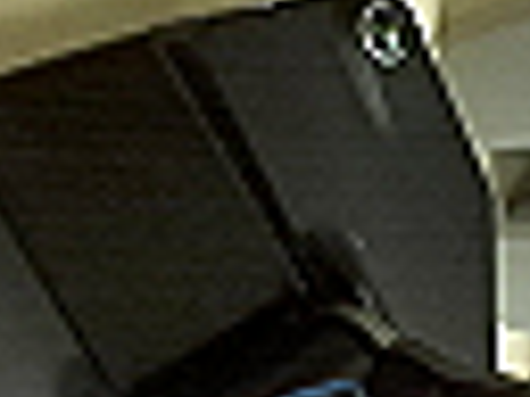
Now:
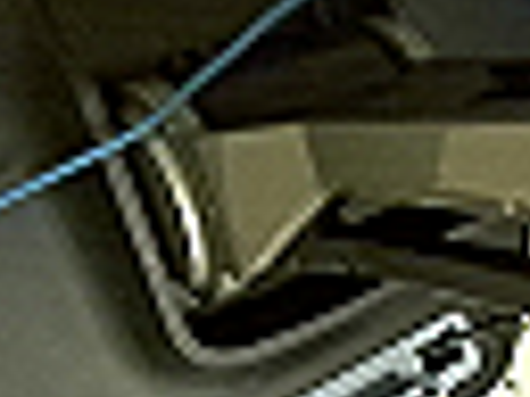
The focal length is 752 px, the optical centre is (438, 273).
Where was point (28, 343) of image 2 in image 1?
out of view
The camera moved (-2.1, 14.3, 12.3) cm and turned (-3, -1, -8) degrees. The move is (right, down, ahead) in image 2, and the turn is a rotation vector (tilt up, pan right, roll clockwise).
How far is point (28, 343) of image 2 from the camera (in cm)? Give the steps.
In image 1: out of view, so can't triangulate
Depth by eye ≈ 40.6 cm
